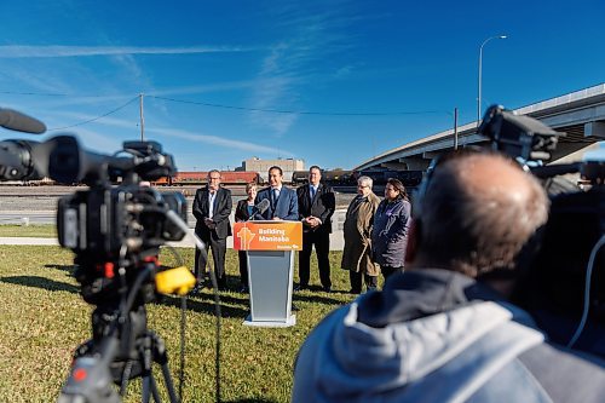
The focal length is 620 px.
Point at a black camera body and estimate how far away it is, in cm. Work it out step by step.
Location: (117, 220)
Edges: (57, 225), (185, 213)
Apparent span = sqrt((185 - 57)^2 + (225 - 213)^2) = 129 px
Real span ≈ 27.0 cm
Distance from the camera = focal length * real span / apparent span = 620 * 27.0 / 129 = 129.8 cm
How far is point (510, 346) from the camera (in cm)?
114.9
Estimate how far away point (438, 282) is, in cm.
118.3
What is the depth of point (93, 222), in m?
1.291
